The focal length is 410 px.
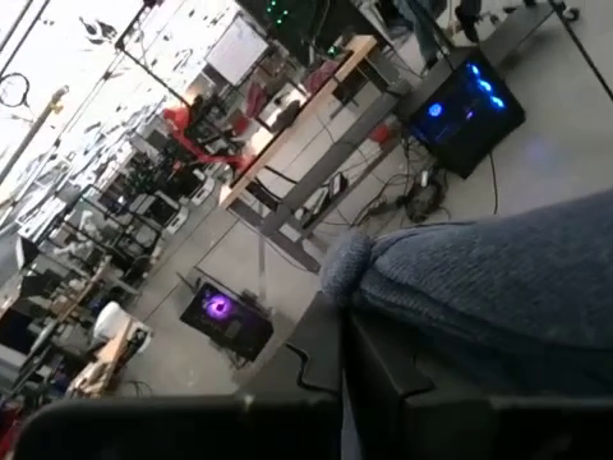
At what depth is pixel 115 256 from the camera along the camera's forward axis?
477.4cm

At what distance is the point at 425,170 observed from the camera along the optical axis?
94.54 inches

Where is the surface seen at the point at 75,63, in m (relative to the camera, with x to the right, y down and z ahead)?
(-2.105, -1.522, 3.728)

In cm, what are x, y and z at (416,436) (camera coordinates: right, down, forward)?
(1.5, 2.7, 5.5)

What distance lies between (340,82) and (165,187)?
3.078 m

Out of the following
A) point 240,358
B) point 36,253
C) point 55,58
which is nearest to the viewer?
point 240,358

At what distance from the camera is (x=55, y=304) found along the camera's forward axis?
4483mm

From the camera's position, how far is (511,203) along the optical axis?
72.95 inches

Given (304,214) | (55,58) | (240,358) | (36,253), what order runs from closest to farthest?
(240,358)
(304,214)
(55,58)
(36,253)

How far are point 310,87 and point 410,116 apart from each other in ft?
1.983

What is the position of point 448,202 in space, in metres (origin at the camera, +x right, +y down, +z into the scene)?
(0.755, -0.145, 2.206)

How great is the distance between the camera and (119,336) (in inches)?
99.72

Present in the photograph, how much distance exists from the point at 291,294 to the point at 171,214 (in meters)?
2.537

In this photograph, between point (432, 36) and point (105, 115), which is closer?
point (432, 36)

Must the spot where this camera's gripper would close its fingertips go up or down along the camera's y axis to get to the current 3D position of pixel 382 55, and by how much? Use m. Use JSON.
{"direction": "up", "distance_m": 0.986}

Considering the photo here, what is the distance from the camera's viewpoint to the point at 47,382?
3.716m

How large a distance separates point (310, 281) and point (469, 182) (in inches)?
47.09

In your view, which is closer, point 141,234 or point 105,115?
point 105,115

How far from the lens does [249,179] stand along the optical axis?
2.351 m

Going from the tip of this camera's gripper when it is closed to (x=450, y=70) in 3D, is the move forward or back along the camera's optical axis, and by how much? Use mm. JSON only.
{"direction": "forward", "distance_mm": 1963}

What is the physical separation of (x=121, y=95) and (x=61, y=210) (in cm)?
146.5

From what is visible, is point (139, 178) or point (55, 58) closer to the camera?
point (55, 58)

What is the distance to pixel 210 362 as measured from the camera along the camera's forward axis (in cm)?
303.8

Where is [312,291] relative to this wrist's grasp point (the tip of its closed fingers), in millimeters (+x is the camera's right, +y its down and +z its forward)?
(29, 385, 2595)

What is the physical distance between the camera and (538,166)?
6.159ft

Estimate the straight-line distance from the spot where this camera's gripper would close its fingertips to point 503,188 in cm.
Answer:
208.0

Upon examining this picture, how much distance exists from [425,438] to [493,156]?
2.341 meters
